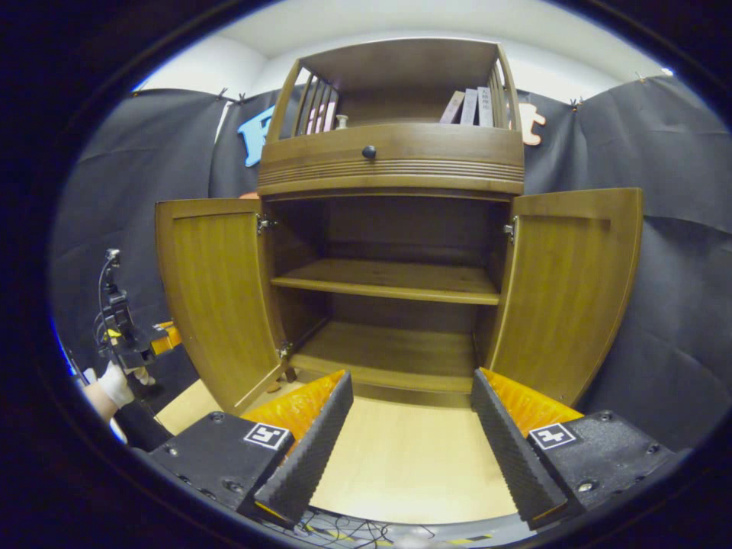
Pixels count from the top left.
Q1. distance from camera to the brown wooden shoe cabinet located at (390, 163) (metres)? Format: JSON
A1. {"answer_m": 0.400}

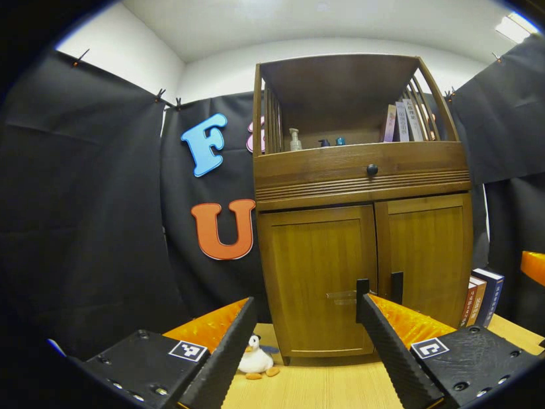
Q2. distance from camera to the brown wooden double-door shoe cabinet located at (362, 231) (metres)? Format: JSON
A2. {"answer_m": 0.436}

